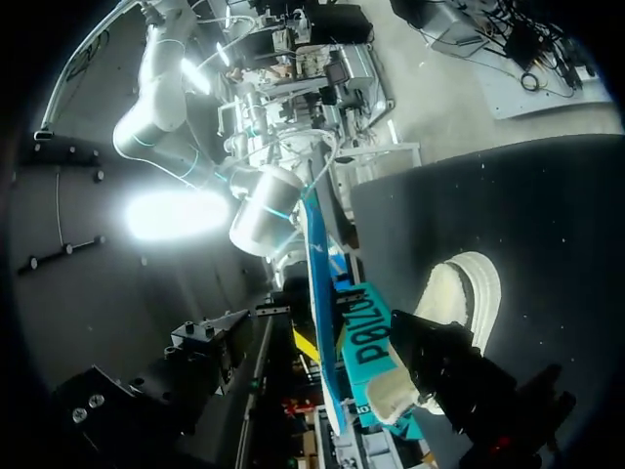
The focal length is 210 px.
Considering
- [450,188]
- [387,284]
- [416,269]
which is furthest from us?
[387,284]

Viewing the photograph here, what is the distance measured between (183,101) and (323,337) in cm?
50.5

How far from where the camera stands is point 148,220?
1575 mm

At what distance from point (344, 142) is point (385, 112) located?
3.925 feet

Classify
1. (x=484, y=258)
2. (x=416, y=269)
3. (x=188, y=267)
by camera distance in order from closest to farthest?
1. (x=484, y=258)
2. (x=416, y=269)
3. (x=188, y=267)

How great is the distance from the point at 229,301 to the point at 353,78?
3.735 m

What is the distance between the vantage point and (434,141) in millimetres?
1040

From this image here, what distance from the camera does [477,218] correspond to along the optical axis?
161 millimetres

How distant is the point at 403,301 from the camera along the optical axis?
40.9cm

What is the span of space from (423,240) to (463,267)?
0.138 m

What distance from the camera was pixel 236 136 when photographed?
117.6 cm

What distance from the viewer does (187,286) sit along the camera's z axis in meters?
2.398

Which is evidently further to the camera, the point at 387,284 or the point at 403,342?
the point at 387,284

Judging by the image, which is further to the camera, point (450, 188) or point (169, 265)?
point (169, 265)

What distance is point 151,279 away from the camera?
1782 millimetres

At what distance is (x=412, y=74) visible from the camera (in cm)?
92.4

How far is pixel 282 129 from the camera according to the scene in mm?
2956

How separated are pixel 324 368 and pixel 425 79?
4.686 feet

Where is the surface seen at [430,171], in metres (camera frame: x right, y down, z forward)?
(0.143, -0.086, 0.226)

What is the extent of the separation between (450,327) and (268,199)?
0.340m

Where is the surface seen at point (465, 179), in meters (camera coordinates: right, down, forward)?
(0.150, -0.061, 0.165)

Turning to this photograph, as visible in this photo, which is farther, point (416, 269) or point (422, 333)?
point (416, 269)

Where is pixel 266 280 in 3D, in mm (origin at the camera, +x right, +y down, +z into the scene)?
(-1197, 967, 4620)
